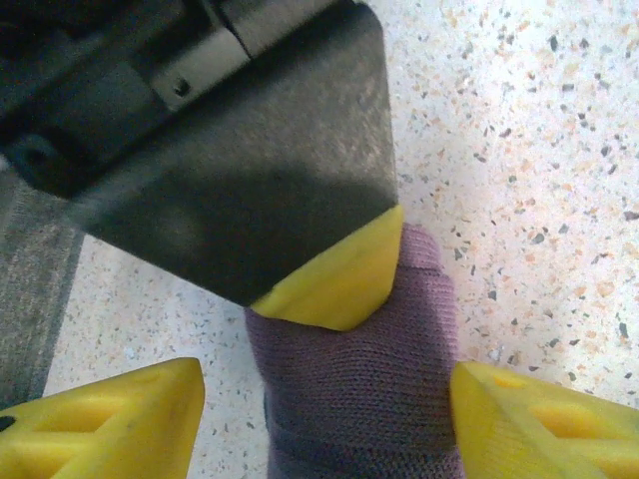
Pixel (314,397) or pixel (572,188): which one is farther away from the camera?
Pixel (572,188).

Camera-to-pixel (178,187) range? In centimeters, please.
6.2 centimeters.

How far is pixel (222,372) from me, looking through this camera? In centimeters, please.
18.3 centimeters.

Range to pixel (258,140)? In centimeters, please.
6.2 centimeters.

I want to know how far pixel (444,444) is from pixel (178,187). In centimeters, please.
7.8 centimeters.

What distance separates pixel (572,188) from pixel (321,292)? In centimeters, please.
9.4 centimeters.

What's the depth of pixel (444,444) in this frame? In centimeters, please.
8.6 centimeters.

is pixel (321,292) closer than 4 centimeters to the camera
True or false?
False.

